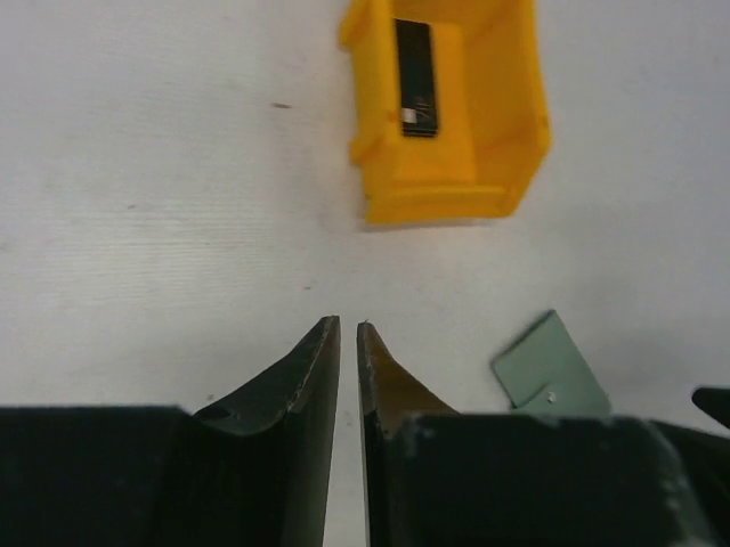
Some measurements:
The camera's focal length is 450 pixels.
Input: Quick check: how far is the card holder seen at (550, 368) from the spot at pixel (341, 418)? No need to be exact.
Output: around 190 millimetres
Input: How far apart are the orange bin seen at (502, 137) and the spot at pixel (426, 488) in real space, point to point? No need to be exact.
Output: around 341 millimetres
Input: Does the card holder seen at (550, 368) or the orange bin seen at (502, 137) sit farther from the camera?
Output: the card holder
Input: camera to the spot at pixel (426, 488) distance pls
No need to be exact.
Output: around 30 millimetres
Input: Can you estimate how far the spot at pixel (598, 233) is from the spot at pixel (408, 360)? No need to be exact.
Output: around 223 millimetres
